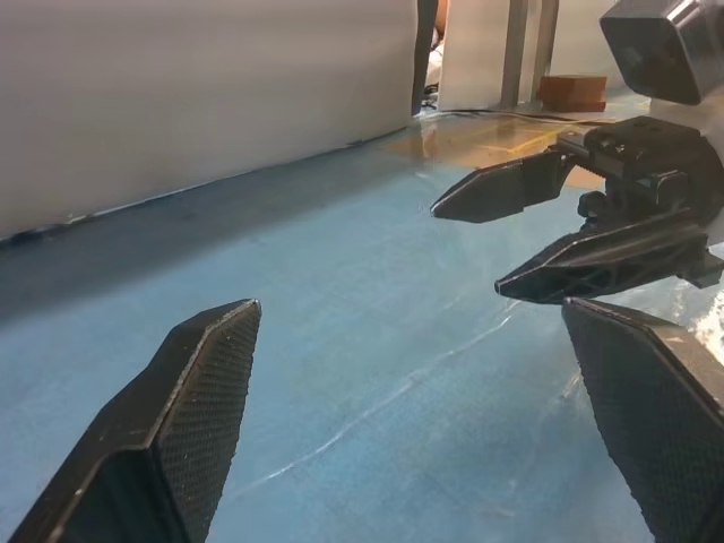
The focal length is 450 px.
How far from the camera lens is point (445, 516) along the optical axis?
0.179 metres

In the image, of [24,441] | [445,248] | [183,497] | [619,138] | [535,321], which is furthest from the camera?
[445,248]

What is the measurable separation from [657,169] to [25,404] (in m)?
0.342

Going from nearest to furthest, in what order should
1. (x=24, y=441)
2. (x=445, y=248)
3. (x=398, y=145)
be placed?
(x=24, y=441)
(x=445, y=248)
(x=398, y=145)

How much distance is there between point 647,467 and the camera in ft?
0.246

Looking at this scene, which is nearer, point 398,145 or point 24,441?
point 24,441

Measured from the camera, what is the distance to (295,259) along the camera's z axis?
402 mm

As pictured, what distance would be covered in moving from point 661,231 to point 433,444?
0.132 m

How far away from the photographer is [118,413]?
0.211ft

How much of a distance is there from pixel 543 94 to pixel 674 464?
1.047m

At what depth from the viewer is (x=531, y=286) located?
5.81 inches

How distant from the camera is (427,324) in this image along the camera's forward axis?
29.8 centimetres

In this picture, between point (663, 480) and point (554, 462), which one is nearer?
point (663, 480)

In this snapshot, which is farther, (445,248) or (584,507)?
(445,248)

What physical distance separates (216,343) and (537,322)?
0.832 ft

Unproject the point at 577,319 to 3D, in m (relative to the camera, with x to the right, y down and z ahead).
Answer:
(0.048, 0.010, 0.101)

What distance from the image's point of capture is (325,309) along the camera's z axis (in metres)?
0.324

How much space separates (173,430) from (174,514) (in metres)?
0.012

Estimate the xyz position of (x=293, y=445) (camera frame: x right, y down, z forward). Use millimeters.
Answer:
(-35, 83, 216)

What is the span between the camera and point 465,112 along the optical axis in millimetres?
1031

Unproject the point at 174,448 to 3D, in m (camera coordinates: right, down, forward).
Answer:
(-0.027, 0.025, 0.063)

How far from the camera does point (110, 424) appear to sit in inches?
2.46

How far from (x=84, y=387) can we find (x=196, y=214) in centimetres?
30.3
